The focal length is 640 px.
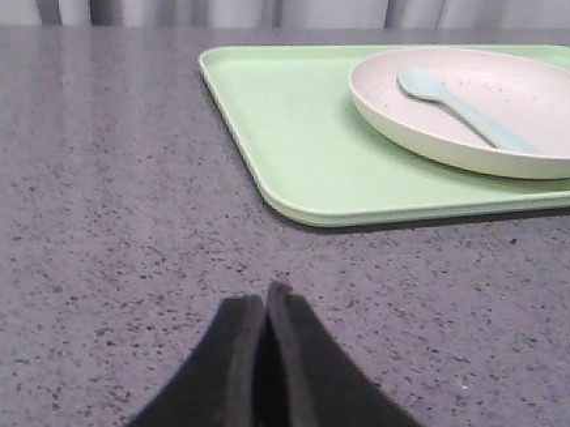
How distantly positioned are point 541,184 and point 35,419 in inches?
12.12

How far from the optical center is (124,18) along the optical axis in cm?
62.7

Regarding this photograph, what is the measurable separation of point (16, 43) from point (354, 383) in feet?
1.780

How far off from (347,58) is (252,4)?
0.451ft

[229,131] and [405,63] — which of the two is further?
[405,63]

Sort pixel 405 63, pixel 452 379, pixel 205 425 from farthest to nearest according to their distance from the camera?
pixel 405 63
pixel 452 379
pixel 205 425

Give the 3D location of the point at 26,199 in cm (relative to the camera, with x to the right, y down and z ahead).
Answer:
(-13.8, -0.8, 33.9)

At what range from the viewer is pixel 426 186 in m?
0.384

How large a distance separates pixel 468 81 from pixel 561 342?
11.71 inches

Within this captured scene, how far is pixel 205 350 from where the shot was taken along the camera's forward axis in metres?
0.097

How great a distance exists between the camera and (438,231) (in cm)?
34.8

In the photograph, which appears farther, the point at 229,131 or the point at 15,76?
the point at 15,76

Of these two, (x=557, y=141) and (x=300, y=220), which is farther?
(x=557, y=141)

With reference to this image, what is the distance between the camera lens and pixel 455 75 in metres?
0.530

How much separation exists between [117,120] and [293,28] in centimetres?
31.7

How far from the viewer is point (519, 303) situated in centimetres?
30.2

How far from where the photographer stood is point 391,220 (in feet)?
1.113

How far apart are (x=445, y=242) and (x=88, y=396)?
0.195 m

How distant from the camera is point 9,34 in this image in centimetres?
56.1

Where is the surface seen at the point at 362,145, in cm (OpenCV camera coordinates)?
(5.2, -4.5, 42.6)

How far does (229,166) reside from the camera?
1.280ft

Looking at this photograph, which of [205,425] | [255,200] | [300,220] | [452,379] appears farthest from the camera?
[255,200]

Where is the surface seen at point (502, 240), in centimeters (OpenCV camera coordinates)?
(11.5, 1.4, 34.6)
